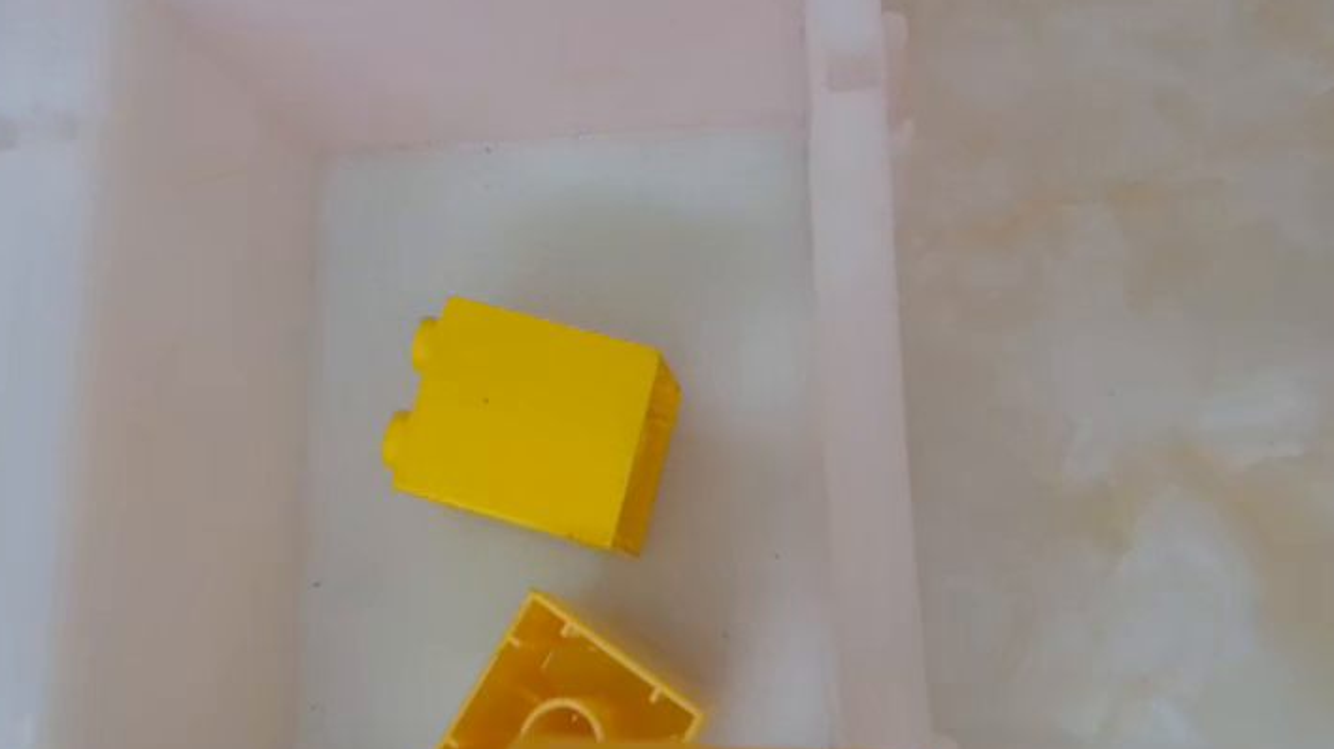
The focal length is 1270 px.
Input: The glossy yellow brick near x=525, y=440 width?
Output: 4.2 cm
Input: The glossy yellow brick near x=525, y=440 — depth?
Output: 20.8 cm
